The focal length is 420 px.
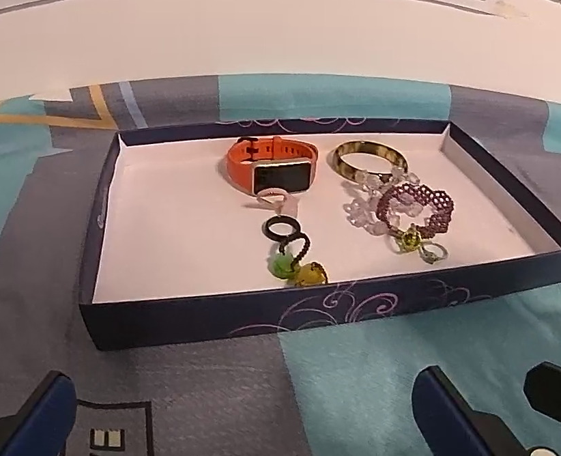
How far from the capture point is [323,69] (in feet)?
1.330

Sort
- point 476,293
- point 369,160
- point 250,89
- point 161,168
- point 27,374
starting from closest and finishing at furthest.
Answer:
point 27,374 → point 476,293 → point 161,168 → point 369,160 → point 250,89

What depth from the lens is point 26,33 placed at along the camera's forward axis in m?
0.315

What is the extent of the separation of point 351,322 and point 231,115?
25.5cm

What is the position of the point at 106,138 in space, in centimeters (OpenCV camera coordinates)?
(-16.7, -9.0, 37.7)

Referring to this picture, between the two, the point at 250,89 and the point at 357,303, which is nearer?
the point at 357,303

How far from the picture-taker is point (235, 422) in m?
0.159

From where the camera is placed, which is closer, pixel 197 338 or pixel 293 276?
pixel 197 338

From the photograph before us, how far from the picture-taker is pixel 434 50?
1.351 feet

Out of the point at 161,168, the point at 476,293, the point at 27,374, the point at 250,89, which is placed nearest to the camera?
the point at 27,374

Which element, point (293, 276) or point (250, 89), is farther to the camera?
point (250, 89)

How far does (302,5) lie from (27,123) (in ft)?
0.948

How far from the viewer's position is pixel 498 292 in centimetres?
22.3

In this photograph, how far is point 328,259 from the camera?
243 millimetres

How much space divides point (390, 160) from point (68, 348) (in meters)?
0.287

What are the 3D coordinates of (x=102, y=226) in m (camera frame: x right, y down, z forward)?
(-0.100, -0.002, 0.222)

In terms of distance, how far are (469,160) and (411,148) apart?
55mm

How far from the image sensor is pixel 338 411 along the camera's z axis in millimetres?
166

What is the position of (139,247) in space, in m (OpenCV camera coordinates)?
(-0.083, 0.011, 0.239)

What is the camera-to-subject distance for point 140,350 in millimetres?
183

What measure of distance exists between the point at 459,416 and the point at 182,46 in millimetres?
378

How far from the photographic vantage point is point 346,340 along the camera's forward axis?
19.9 cm

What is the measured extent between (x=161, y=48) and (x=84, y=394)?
31.8 centimetres
